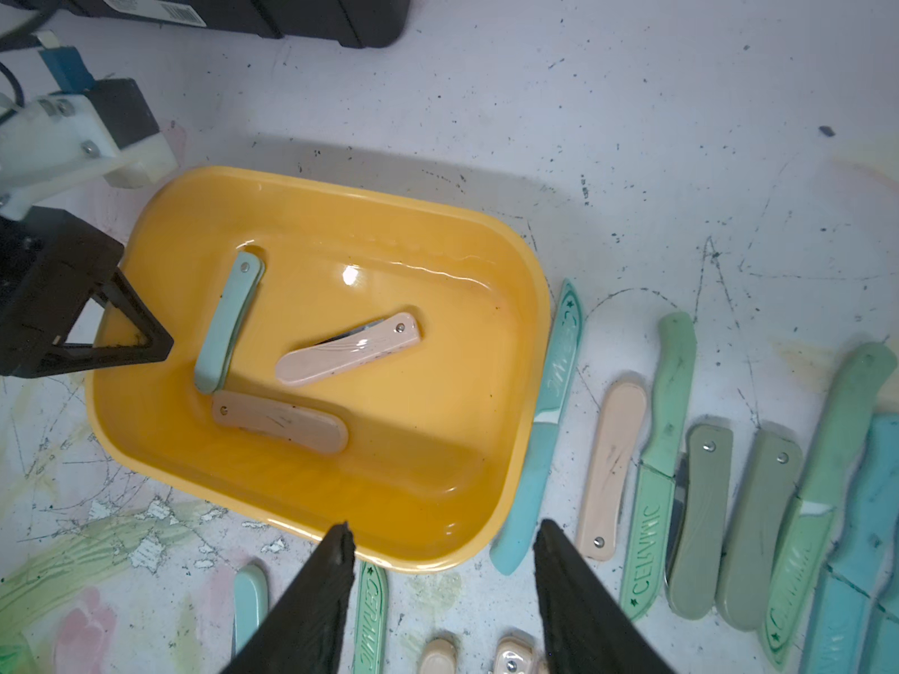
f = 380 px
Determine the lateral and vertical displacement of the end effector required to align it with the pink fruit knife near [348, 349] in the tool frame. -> 61 millimeters to the left; 34 millimeters down
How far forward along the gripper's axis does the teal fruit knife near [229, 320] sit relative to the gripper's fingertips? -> about 178 millimeters
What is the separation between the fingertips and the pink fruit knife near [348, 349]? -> about 171 millimeters
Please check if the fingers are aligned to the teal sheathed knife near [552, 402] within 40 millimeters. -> no
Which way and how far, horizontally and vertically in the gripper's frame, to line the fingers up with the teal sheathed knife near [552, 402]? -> 68 millimeters to the right; 52 millimeters down
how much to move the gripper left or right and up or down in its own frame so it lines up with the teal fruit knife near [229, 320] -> 149 millimeters to the left; 25 millimeters down
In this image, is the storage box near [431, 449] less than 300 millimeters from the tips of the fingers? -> yes
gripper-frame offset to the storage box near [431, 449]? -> 6 millimeters to the left; 85 millimeters down; 124 millimeters forward
